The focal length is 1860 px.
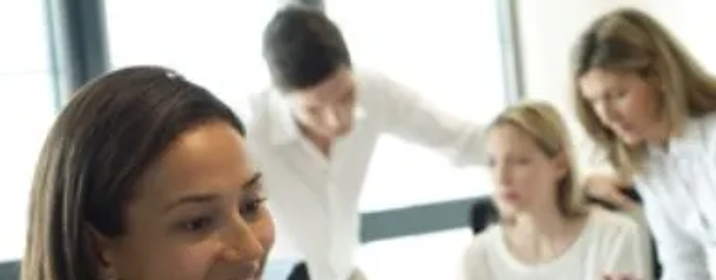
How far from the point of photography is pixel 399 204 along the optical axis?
574cm

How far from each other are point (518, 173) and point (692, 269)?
0.48 m

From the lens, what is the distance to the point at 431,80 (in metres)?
5.97

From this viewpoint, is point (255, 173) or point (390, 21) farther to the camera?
point (390, 21)

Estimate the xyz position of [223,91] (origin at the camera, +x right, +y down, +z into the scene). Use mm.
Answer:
(-371, -134, 5209)

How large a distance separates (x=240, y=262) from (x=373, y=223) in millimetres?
3920

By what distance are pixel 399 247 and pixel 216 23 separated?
0.96 meters

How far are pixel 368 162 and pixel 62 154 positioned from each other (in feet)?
10.5

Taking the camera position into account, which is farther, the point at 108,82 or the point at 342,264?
the point at 342,264

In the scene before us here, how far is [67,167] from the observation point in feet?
5.53

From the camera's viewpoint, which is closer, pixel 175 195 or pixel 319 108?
pixel 175 195

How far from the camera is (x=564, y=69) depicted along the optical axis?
6069mm

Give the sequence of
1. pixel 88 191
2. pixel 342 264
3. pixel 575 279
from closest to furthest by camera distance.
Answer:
pixel 88 191 → pixel 575 279 → pixel 342 264

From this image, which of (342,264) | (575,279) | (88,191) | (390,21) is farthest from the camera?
(390,21)

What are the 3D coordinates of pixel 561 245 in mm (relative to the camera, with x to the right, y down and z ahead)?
(453, 236, 4144)

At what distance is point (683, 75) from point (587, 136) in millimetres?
337

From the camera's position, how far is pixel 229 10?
5.34m

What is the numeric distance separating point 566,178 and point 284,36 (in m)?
0.72

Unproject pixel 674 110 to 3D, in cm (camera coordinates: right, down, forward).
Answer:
(65, -6, 378)

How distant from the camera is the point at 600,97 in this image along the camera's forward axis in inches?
152

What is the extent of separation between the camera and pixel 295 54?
4287mm

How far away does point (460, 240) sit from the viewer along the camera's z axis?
19.3 ft

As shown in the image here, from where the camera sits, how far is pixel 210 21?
5273mm
